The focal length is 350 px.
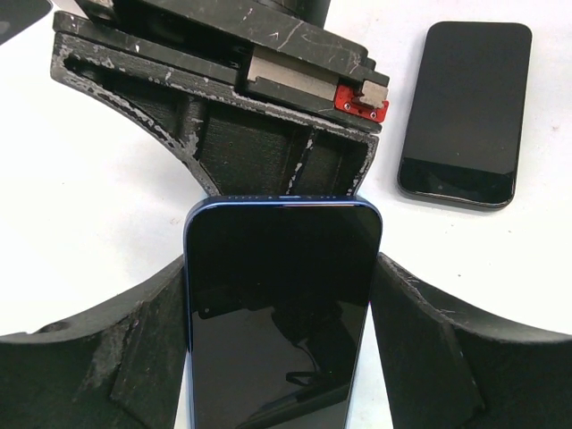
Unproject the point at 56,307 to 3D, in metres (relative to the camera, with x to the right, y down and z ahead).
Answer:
(-0.192, 0.075, 0.286)

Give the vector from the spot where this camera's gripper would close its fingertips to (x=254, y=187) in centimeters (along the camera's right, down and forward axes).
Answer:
(-1.1, -2.8, -2.3)

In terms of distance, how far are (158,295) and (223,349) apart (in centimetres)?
4.4

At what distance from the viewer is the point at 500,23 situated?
25.7cm

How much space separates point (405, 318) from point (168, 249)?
0.711 ft

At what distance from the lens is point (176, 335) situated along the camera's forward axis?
0.115 metres

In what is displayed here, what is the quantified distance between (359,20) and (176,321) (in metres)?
0.290

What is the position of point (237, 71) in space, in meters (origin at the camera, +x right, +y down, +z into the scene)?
(-0.016, -0.045, 0.106)

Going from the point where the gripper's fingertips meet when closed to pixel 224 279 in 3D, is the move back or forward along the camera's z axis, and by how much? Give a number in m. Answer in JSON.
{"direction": "back", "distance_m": 0.025}

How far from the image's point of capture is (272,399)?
0.147m

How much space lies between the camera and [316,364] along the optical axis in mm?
146

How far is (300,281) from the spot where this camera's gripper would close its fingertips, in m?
0.020

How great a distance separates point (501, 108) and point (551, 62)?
0.054 m

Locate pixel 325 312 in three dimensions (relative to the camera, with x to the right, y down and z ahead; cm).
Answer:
(1.4, 3.8, 13.8)

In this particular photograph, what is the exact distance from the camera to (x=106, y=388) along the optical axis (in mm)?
72

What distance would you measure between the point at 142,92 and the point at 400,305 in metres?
0.101

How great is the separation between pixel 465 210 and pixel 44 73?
0.443 meters

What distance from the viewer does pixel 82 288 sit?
0.285 metres

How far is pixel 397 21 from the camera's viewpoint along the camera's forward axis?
287 millimetres

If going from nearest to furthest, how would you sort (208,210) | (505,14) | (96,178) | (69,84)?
(69,84) → (208,210) → (505,14) → (96,178)

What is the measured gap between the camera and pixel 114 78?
9.9 cm

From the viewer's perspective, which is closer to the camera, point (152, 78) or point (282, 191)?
point (152, 78)

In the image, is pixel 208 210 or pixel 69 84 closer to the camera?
pixel 69 84

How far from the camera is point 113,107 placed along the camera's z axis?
0.330ft

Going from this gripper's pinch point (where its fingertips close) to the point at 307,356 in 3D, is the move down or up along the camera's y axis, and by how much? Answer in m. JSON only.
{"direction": "down", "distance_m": 0.039}

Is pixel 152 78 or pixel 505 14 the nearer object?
pixel 152 78

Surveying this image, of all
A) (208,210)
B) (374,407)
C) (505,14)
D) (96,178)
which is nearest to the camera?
(208,210)
